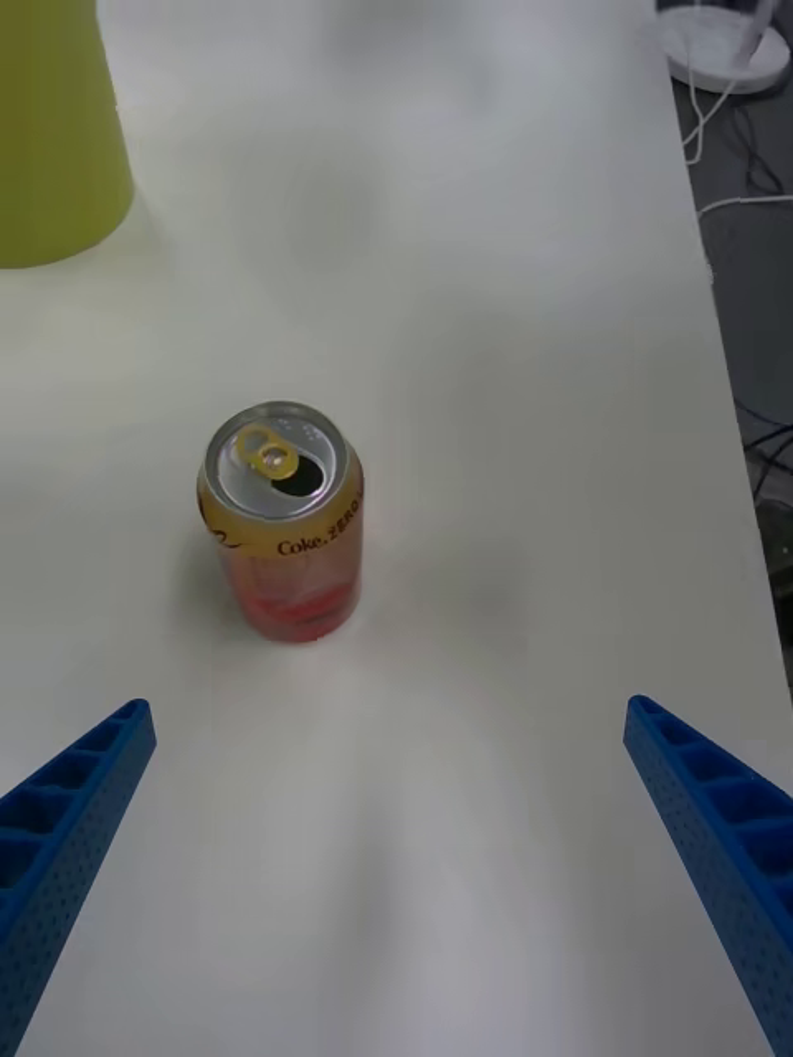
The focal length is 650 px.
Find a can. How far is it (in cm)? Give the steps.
Position in the image: (283, 544)
Edge pixels: (204, 522), (362, 522)
Apparent span = 362 - 204 = 158 px
Physical span ~ 6.3 cm
Distance from the camera = focal length * physical span / apparent span = 650 * 6.3 / 158 = 25.9 cm
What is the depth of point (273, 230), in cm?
49.5
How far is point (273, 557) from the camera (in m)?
0.245
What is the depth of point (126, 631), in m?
0.334
